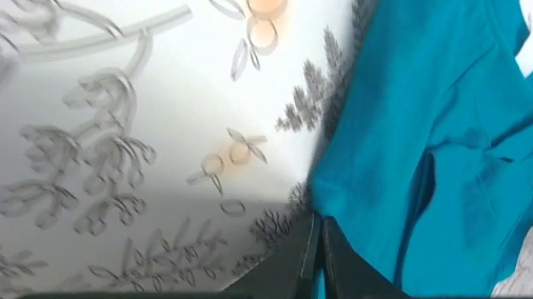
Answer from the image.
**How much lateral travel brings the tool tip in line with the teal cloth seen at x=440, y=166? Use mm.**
56 millimetres right.

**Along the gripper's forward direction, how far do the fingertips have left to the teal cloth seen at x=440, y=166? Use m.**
Roughly 0.043 metres.

